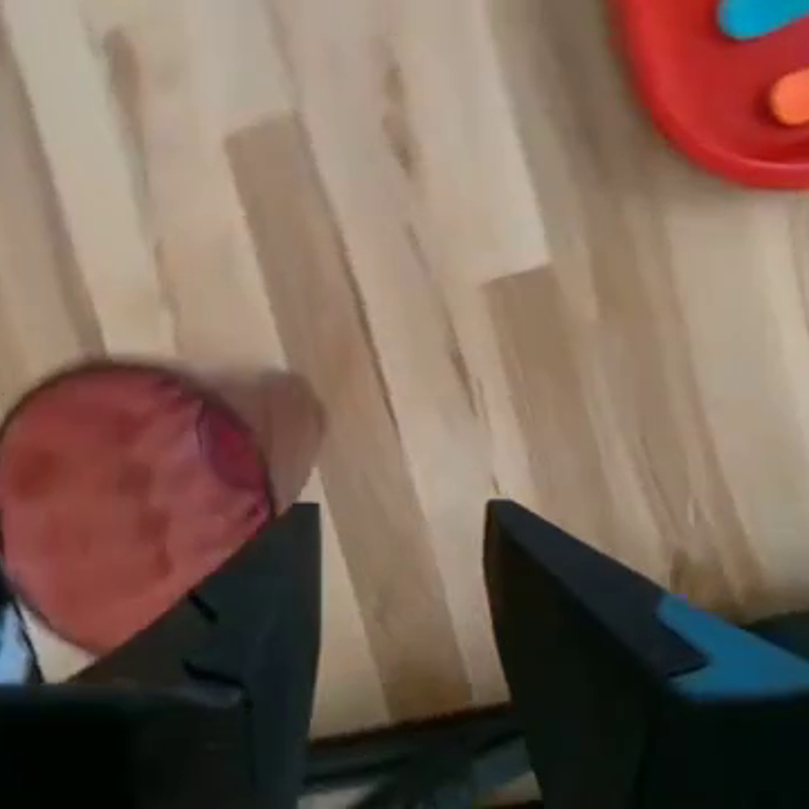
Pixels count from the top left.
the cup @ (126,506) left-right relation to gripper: Left
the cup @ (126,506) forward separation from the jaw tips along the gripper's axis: 10 cm
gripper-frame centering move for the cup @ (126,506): Left by 8 cm, down by 5 cm
